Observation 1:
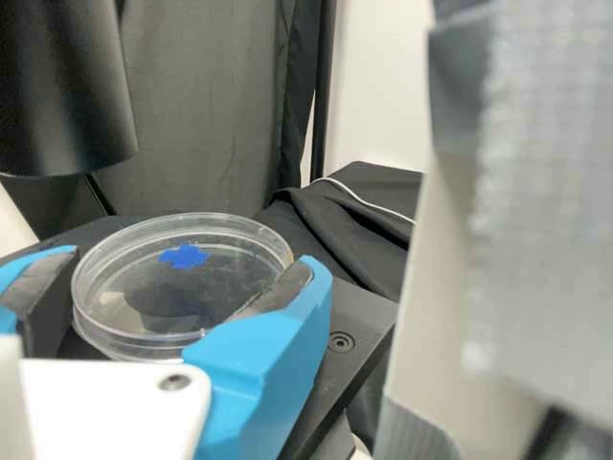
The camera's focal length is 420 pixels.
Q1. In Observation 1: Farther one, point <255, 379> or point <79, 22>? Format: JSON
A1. {"result": "point <79, 22>"}

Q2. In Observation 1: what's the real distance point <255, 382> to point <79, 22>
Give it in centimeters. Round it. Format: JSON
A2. {"result_cm": 11}

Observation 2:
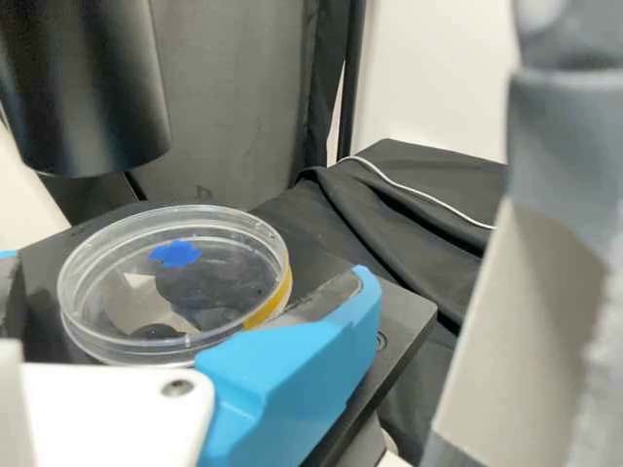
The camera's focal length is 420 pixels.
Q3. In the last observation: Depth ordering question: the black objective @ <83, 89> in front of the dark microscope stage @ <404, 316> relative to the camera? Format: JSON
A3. {"result": true}

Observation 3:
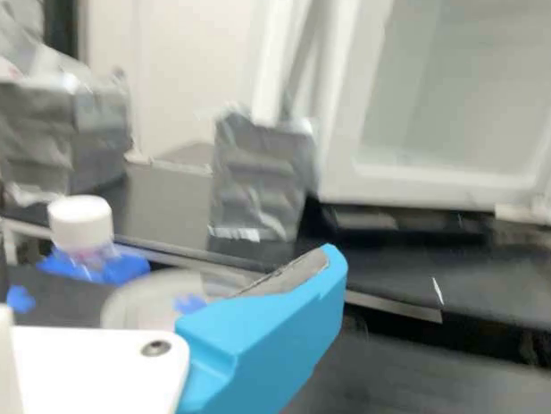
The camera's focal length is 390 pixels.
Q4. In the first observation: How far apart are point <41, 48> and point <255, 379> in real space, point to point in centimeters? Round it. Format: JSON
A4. {"result_cm": 11}

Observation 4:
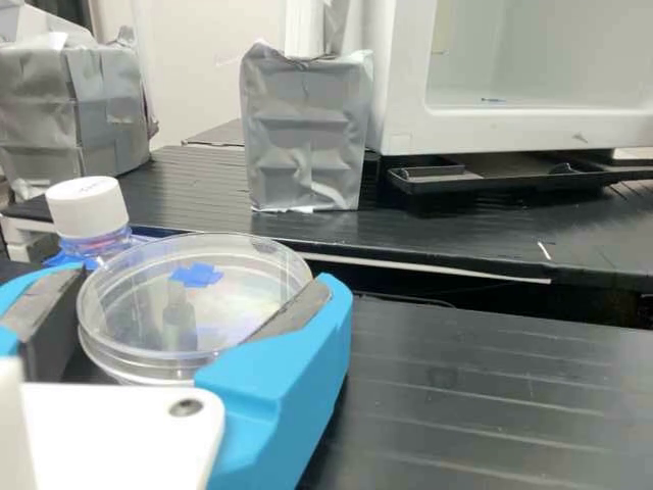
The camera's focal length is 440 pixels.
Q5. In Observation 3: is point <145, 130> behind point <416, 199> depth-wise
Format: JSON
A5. {"result": true}

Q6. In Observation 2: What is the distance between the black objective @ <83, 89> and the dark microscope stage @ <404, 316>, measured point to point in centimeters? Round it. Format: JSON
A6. {"result_cm": 14}

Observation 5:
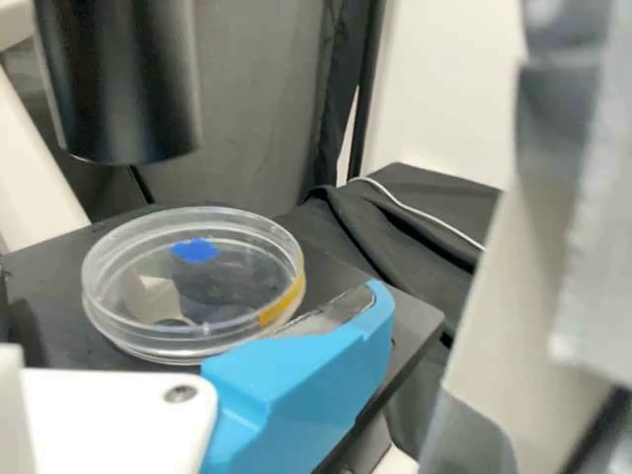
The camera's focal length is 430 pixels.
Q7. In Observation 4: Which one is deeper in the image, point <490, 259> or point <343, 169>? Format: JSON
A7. {"result": "point <343, 169>"}

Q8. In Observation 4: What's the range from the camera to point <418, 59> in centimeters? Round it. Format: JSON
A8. {"result_cm": 34}

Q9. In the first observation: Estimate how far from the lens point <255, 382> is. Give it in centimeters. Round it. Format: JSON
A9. {"result_cm": 7}

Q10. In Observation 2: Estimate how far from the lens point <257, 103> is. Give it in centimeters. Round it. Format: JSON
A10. {"result_cm": 89}

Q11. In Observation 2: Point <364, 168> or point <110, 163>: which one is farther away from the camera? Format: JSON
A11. {"result": "point <364, 168>"}

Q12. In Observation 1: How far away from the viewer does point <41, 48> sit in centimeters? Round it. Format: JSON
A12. {"result_cm": 11}

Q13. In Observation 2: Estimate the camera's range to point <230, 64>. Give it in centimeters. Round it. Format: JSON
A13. {"result_cm": 81}

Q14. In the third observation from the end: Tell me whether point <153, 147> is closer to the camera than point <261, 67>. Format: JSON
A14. {"result": false}

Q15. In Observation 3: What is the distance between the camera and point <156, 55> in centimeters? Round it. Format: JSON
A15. {"result_cm": 118}

